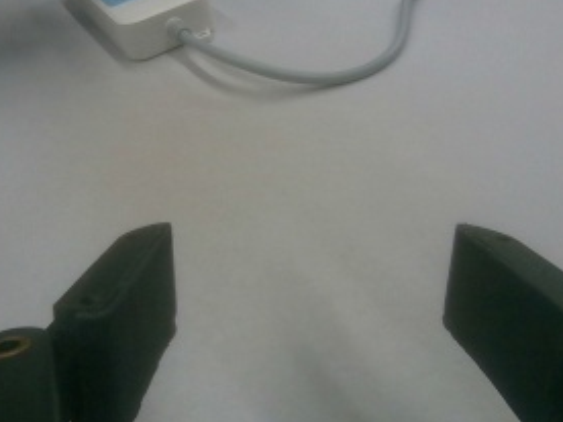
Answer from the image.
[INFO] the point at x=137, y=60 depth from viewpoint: 12.4 inches
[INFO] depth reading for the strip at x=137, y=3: 12.2 inches
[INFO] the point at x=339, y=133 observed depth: 9.8 inches
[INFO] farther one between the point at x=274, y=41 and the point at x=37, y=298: The point at x=274, y=41
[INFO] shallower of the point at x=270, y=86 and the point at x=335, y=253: The point at x=335, y=253
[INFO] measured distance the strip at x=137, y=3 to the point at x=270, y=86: 4.6 inches
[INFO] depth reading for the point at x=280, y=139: 9.8 inches
